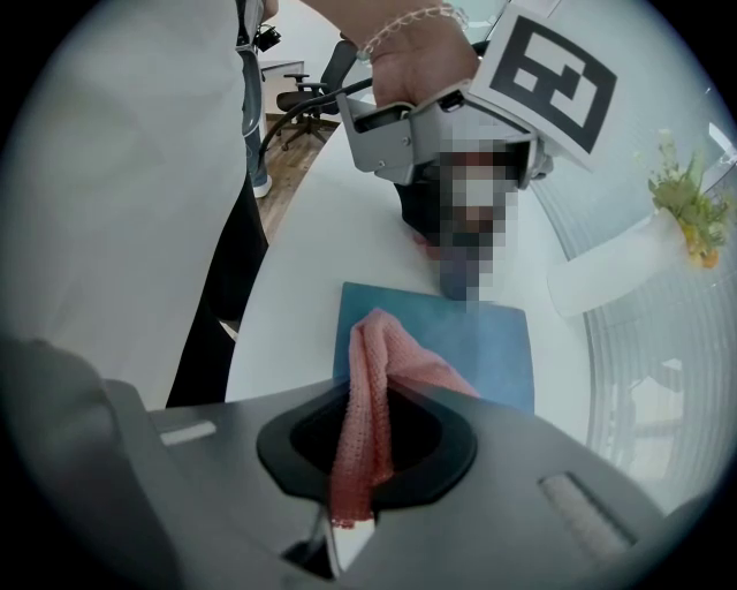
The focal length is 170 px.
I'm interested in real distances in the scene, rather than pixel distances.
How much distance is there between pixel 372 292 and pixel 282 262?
0.078 meters

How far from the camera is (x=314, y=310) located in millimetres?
128

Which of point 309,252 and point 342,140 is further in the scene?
point 342,140

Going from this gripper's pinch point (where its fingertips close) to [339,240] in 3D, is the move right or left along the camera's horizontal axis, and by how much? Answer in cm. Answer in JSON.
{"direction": "left", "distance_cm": 2.3}

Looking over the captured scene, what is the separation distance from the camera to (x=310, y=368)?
112mm

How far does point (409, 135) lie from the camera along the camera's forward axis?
81 millimetres

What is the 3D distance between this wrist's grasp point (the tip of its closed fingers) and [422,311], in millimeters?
70

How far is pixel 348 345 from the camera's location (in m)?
0.117

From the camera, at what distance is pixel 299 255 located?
0.140 metres

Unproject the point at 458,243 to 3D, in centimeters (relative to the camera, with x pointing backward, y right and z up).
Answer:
(-11.2, 6.0, 3.4)

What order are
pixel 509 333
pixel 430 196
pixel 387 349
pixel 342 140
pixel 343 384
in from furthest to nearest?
pixel 342 140, pixel 509 333, pixel 430 196, pixel 387 349, pixel 343 384

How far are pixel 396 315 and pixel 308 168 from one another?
5.650 ft

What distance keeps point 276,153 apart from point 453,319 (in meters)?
2.060

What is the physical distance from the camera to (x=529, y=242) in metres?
0.267

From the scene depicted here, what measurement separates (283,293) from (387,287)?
85 mm

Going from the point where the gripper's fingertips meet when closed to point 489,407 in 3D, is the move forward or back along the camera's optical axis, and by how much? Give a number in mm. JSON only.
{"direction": "back", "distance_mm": 48}

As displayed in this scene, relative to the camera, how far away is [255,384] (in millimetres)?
99

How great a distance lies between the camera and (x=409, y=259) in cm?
16.7

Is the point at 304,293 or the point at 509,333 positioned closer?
the point at 304,293

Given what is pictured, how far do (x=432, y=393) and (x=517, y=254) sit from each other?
0.932 ft

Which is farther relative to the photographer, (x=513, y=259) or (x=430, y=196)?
(x=513, y=259)

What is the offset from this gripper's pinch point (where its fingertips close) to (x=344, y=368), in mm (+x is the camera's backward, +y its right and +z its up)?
(-5, -11, 2)

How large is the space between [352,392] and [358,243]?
0.402 ft

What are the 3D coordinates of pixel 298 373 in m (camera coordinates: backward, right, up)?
(-0.109, -0.051, -0.057)

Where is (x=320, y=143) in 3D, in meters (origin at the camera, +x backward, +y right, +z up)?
(-1.491, -0.548, 1.587)

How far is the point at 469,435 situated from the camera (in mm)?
45

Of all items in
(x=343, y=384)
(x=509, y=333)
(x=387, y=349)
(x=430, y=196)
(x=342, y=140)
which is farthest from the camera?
(x=342, y=140)
